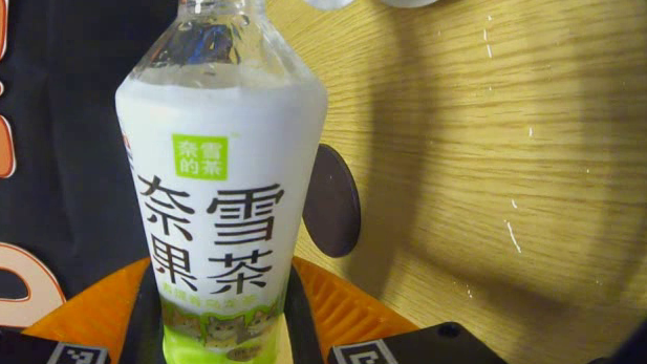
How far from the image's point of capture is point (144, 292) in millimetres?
103

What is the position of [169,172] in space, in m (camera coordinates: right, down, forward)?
(-0.034, -0.002, 0.069)

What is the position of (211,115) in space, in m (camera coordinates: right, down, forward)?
(-0.022, -0.015, 0.063)

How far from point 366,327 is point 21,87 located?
566 mm

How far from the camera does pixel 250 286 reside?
9.6 centimetres

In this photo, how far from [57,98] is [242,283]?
1.660 feet

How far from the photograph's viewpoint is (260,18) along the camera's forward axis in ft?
0.251

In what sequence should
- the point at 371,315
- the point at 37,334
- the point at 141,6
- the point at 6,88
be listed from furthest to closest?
the point at 141,6 → the point at 6,88 → the point at 371,315 → the point at 37,334

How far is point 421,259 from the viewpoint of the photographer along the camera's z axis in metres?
0.216

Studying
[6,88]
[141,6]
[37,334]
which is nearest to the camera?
[37,334]

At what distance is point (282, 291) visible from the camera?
0.117 metres

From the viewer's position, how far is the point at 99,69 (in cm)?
41.0

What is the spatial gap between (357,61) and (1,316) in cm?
76.0

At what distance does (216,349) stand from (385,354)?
0.066m

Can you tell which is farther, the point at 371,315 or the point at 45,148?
the point at 45,148

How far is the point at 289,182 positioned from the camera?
0.083 metres

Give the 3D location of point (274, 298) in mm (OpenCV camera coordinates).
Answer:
(-14, 46, 110)

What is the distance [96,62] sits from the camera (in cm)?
40.5

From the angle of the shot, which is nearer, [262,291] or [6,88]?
[262,291]

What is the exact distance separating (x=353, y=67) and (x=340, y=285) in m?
0.182

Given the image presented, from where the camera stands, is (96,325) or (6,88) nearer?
(96,325)

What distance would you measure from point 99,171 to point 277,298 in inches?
18.66

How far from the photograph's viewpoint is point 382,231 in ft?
0.821
